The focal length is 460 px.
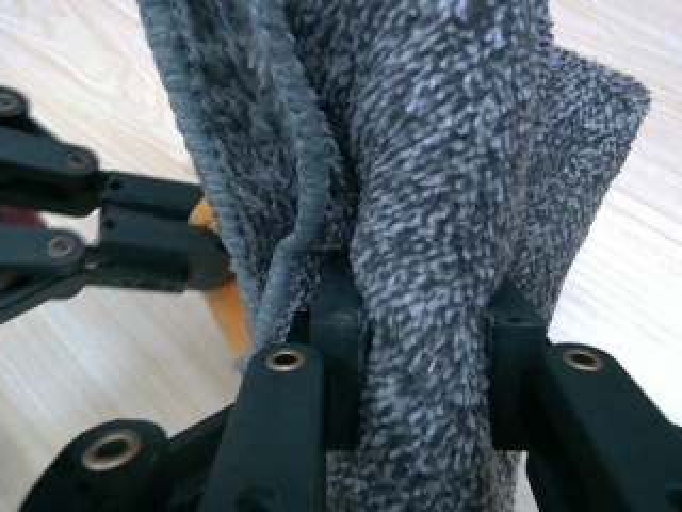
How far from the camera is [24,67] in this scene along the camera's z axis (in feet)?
1.171

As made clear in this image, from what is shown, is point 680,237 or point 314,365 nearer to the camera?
point 314,365

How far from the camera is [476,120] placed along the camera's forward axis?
0.069m

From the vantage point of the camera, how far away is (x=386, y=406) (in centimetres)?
7.3

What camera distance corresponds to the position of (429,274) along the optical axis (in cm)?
7.3

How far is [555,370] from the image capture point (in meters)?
0.067

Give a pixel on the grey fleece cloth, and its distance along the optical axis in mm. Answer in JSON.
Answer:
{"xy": [416, 161], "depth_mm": 72}

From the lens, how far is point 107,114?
325 millimetres

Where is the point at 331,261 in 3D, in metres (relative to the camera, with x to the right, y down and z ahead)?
(-0.002, 0.001, 0.092)

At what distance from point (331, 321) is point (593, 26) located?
0.350 m

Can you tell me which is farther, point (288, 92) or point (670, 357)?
point (670, 357)

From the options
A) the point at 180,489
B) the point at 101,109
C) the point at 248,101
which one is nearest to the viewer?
the point at 180,489

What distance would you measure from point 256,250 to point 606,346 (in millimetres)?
193

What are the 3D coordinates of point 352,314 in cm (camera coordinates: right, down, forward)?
(0.2, 0.9, 7.5)

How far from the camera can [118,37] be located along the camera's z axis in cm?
36.1

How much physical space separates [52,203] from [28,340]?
0.423 ft

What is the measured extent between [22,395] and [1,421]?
0.014 meters

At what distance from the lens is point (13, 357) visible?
0.821ft
